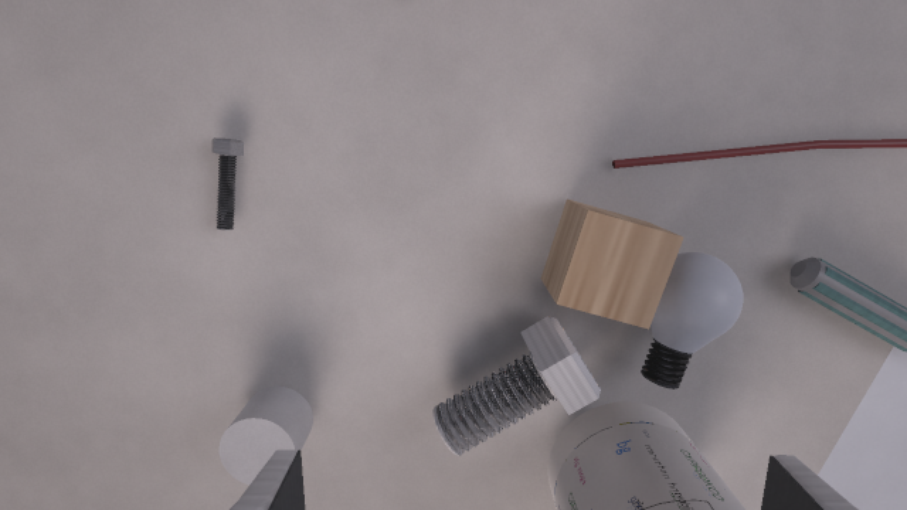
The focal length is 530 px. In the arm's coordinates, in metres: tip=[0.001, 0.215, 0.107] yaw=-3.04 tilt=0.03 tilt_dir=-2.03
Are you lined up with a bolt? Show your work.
Bolt: at (519, 390)
Where the gripper would land: (501, 352)
Offset right in the picture ≈ 0.005 m
Offset up in the picture ≈ -0.004 m
Picture right, in the arm's axes = (cos(yaw), sin(yaw)) = (cos(-3.04), sin(-3.04)) = (-0.995, -0.101)
Picture up, in the arm's axes = (-sin(yaw), cos(yaw)) = (0.101, -0.995)
Move = offset right × picture right + offset up × picture up = 0.005 × (-0.995, -0.101) + (-0.004) × (0.101, -0.995) = (-0.005, 0.003) m
Goal = tip + move = (0.001, 0.215) + (-0.005, 0.003) = (-0.004, 0.218) m
Length of the move = √((-0.005)² + 0.003²) = 0.006 m
Lined up (within 0.02 m)? 0.006 < 0.02, so yes
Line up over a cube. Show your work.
Cube: at (610, 264)
Where the gripper would land: (501, 352)
Offset right in the picture ≈ 0.030 m
Offset up in the picture ≈ 0.041 m
Picture right, in the arm's axes = (cos(yaw), sin(yaw)) = (cos(-3.04), sin(-3.04)) = (-0.995, -0.101)
Picture up, in the arm's axes = (-sin(yaw), cos(yaw)) = (0.101, -0.995)
Move = offset right × picture right + offset up × picture up = 0.030 × (-0.995, -0.101) + 0.041 × (0.101, -0.995) = (-0.026, -0.044) m
Goal = tip + move = (0.001, 0.215) + (-0.026, -0.044) = (-0.025, 0.171) m
Length of the move = √((-0.026)² + (-0.044)²) = 0.051 m
Lined up before the move (within 0.02 m)? 0.051 ≥ 0.02, so no
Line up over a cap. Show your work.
Cap: at (265, 431)
Where the gripper would land: (501, 352)
Offset right in the picture ≈ -0.082 m
Offset up in the picture ≈ -0.019 m
Picture right, in the arm's axes = (cos(yaw), sin(yaw)) = (cos(-3.04), sin(-3.04)) = (-0.995, -0.101)
Picture up, in the arm's axes = (-sin(yaw), cos(yaw)) = (0.101, -0.995)
Move = offset right × picture right + offset up × picture up = -0.082 × (-0.995, -0.101) + (-0.019) × (0.101, -0.995) = (0.080, 0.027) m
Goal = tip + move = (0.001, 0.215) + (0.080, 0.027) = (0.081, 0.242) m
Length of the move = √(0.080² + 0.027²) = 0.084 m
Lined up before the move (within 0.02 m)? 0.084 ≥ 0.02, so no
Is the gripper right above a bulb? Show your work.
Bulb: at (690, 315)
Where the gripper would land: (501, 352)
Offset right in the picture ≈ 0.058 m
Offset up in the picture ≈ 0.024 m
Picture right, in the arm's axes = (cos(yaw), sin(yaw)) = (cos(-3.04), sin(-3.04)) = (-0.995, -0.101)
Picture up, in the arm's axes = (-sin(yaw), cos(yaw)) = (0.101, -0.995)
Move = offset right × picture right + offset up × picture up = 0.058 × (-0.995, -0.101) + 0.024 × (0.101, -0.995) = (-0.055, -0.030) m
Goal = tip + move = (0.001, 0.215) + (-0.055, -0.030) = (-0.054, 0.185) m
Length of the move = √((-0.055)² + (-0.030)²) = 0.063 m
Lined up (within 0.02 m)? 0.063 ≥ 0.02, so no
